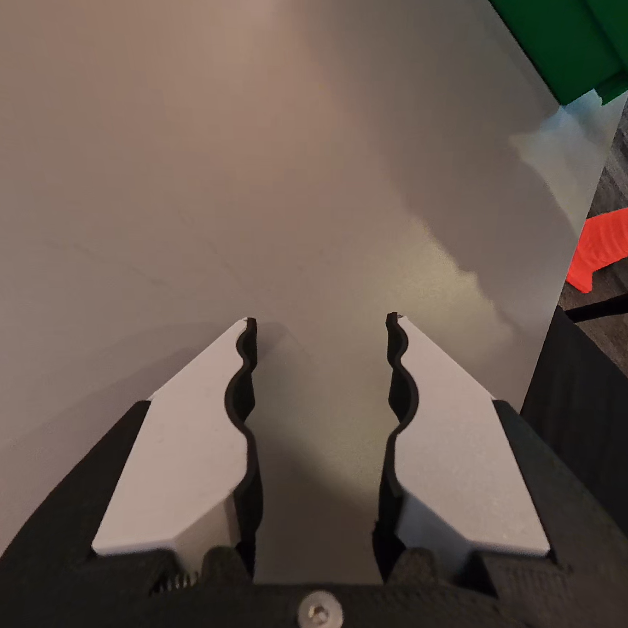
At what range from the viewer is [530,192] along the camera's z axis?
0.317 m

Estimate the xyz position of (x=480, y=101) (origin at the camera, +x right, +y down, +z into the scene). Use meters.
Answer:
(0.134, -0.164, 0.314)

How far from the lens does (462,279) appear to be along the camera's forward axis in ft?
0.820

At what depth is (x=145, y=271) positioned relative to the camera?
6.24 inches

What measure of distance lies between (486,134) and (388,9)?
0.365 ft

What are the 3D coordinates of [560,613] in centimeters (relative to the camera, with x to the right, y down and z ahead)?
(3.5, 4.3, 4.7)

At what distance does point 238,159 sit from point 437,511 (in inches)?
7.15

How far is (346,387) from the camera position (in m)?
0.187

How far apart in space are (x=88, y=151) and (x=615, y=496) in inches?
15.83

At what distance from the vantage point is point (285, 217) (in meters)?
0.198

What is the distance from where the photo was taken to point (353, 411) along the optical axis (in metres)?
0.185

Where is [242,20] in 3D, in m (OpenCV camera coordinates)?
(-0.037, -0.153, 0.220)

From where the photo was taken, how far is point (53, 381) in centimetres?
13.3

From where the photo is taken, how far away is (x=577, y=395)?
28.5 centimetres

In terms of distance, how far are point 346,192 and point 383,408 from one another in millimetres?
124

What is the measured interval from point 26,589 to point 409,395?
8.1 cm

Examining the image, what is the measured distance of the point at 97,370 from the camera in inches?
5.50
